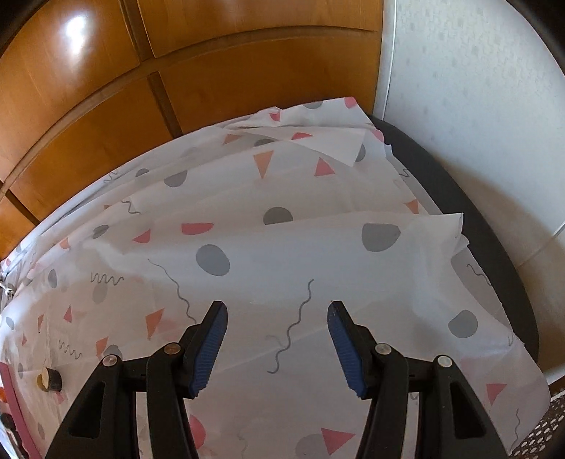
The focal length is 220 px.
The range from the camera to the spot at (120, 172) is 29.2 cm.
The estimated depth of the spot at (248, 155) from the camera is 25.0 cm.
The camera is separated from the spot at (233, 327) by 17.2 cm.
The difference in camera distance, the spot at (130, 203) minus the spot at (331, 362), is 7.8 cm.
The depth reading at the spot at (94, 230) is 22.4 cm.
